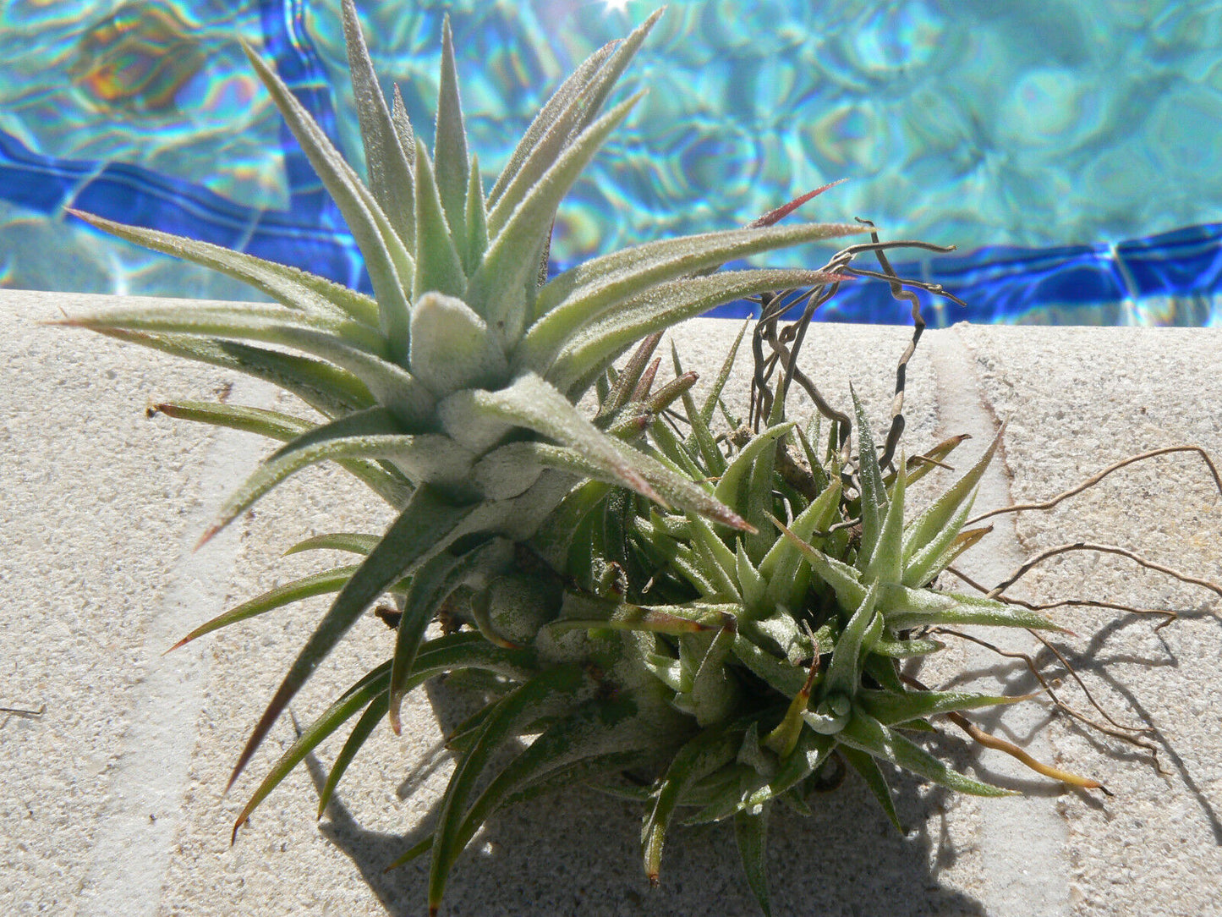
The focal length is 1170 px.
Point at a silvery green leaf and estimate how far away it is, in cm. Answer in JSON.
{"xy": [280, 334], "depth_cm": 12.9}
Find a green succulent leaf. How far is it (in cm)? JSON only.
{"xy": [640, 275], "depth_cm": 13.8}
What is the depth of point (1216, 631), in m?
0.20
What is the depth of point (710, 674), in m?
0.17
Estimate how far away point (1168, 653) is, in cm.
20.1
